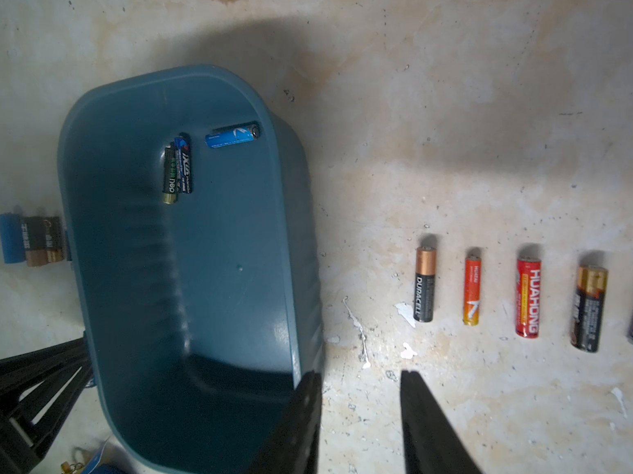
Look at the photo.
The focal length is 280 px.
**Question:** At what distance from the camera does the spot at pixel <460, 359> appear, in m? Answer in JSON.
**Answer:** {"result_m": 0.191}

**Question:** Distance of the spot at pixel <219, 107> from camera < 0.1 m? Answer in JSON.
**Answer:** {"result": false}

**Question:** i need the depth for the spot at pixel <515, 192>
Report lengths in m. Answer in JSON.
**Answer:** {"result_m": 0.165}

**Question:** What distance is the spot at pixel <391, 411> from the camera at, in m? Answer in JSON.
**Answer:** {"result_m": 0.215}

